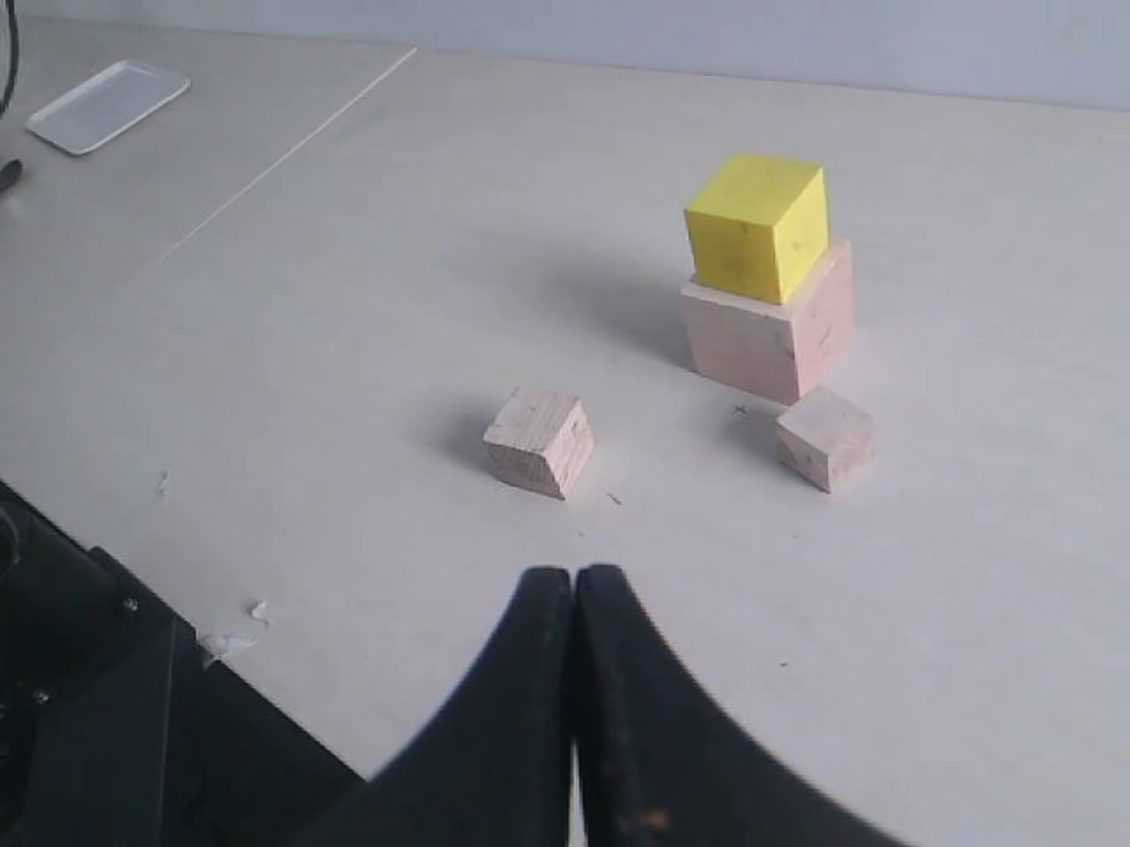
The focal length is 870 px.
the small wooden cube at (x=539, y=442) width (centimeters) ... 6.7
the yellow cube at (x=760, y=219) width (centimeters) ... 8.5
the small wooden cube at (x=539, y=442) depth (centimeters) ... 55.0
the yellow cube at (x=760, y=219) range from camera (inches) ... 19.5
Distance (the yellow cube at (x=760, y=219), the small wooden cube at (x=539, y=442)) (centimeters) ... 19.0
